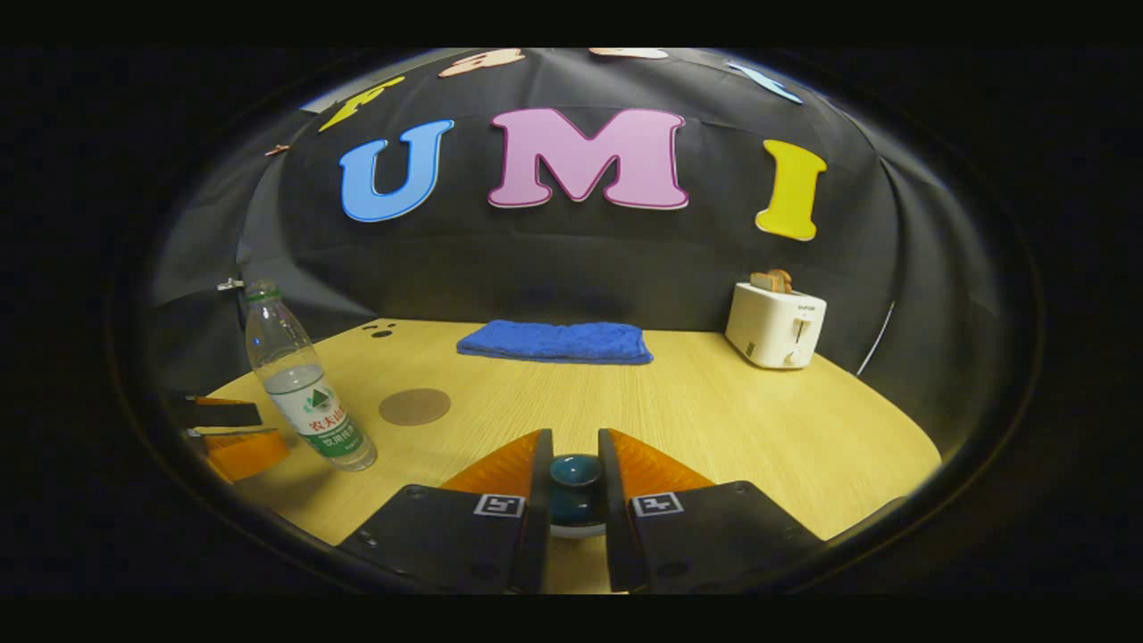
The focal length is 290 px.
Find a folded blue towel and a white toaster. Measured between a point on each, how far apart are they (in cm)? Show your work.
Folded blue towel: at (554, 342), depth ≈ 57.3 cm
White toaster: at (775, 326), depth ≈ 43.3 cm
Offset in the image plane ≈ 41.4 cm
Depth offset = 57.3 − 43.3 = 14.0 cm
Distance = √(offset in the image plane² + depth offset²) = √(41.4² + 14.0²) = 43.7 cm
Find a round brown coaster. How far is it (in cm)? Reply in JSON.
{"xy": [414, 406], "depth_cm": 34.9}
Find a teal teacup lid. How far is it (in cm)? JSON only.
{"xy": [574, 505], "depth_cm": 9.5}
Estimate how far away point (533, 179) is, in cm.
53.1
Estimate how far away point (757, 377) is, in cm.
43.1
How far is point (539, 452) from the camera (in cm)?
11.8
